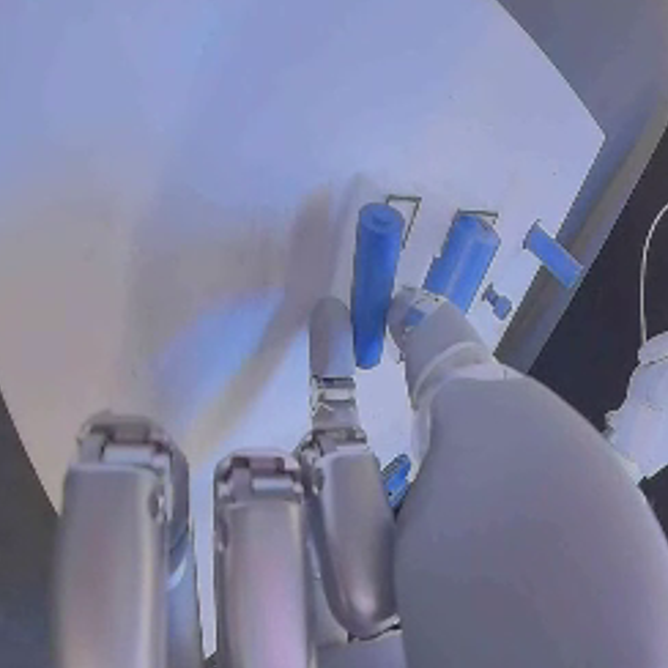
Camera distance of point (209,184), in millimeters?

91 millimeters

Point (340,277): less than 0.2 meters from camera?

Yes

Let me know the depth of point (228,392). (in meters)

0.135 meters

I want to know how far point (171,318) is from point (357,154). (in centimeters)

6.9 centimeters

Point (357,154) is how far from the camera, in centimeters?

11.7 centimeters

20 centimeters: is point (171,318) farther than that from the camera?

No

